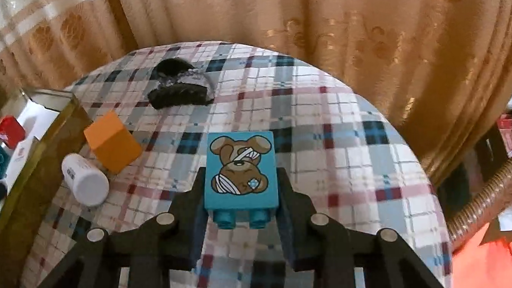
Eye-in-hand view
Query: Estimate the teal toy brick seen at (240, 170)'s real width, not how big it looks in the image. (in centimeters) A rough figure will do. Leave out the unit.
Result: 3
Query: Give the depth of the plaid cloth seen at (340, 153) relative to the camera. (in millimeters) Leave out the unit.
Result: 166
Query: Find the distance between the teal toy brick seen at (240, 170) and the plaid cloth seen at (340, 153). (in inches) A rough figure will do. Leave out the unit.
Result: 4
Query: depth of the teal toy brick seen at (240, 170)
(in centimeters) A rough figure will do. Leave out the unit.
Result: 10
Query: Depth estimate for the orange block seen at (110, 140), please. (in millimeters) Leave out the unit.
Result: 180
